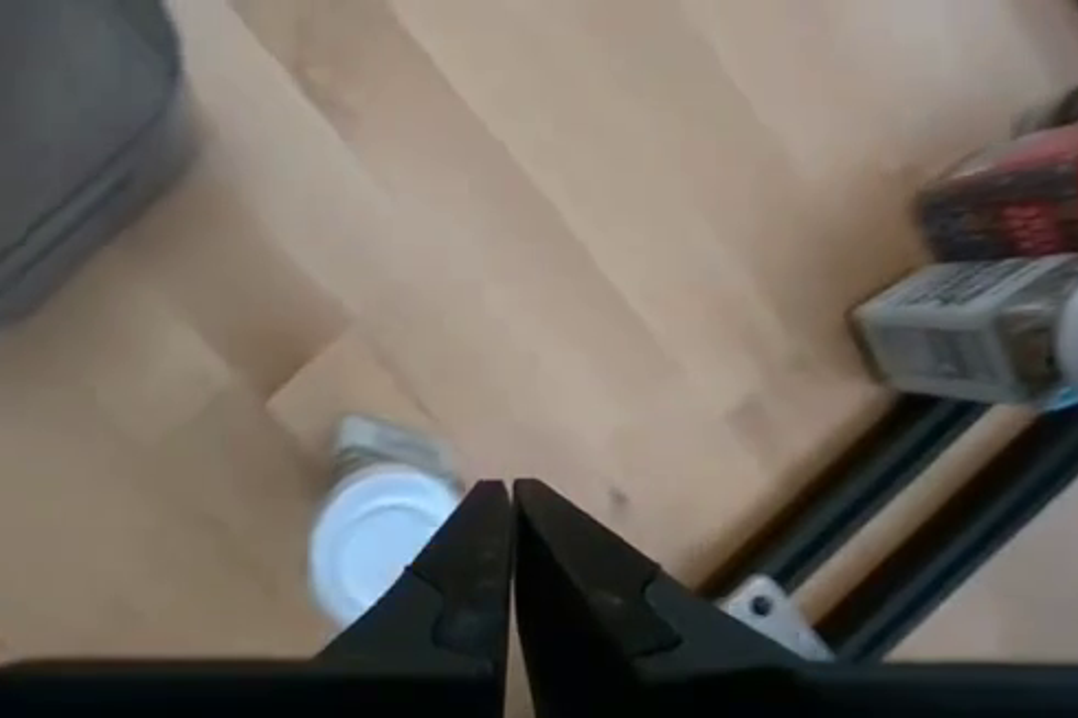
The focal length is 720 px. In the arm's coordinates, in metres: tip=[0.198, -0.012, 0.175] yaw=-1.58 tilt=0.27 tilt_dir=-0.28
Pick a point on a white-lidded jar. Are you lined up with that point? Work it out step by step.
White-lidded jar: pixel (1022, 330)
Spot straight below the gripper: (436, 395)
Error right in the picture: about 0.191 m
Error up in the picture: about 0.027 m
Picture right, in the arm's axes = (cos(yaw), sin(yaw)) = (cos(-1.58), sin(-1.58)) = (-0.009, -1.000)
Picture up, in the arm's axes = (-sin(yaw), cos(yaw)) = (1.000, -0.009)
Move = error right * picture right + error up * picture up = 0.191 * (-0.009, -1.000) + 0.027 * (1.000, -0.009) = (0.025, -0.191) m
Goal = tip + move = (0.198, -0.012) + (0.025, -0.191) = (0.223, -0.203) m
Length of the move = sqrt(0.025^2 + (-0.191)^2) = 0.193 m
Lined up (within 0.02 m)? 0.193 >= 0.02, so no
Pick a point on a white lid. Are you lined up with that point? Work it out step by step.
White lid: pixel (391, 503)
Spot straight below the gripper: (436, 395)
Error right in the picture: about -0.018 m
Error up in the picture: about -0.018 m
Picture right, in the arm's axes = (cos(yaw), sin(yaw)) = (cos(-1.58), sin(-1.58)) = (-0.009, -1.000)
Picture up, in the arm's axes = (-sin(yaw), cos(yaw)) = (1.000, -0.009)
Move = error right * picture right + error up * picture up = -0.018 * (-0.009, -1.000) + (-0.018) * (1.000, -0.009) = (-0.018, 0.018) m
Goal = tip + move = (0.198, -0.012) + (-0.018, 0.018) = (0.180, 0.006) m
Length of the move = sqrt((-0.018)^2 + 0.018^2) = 0.025 m
Lined up (within 0.02 m)? 0.025 >= 0.02, so no
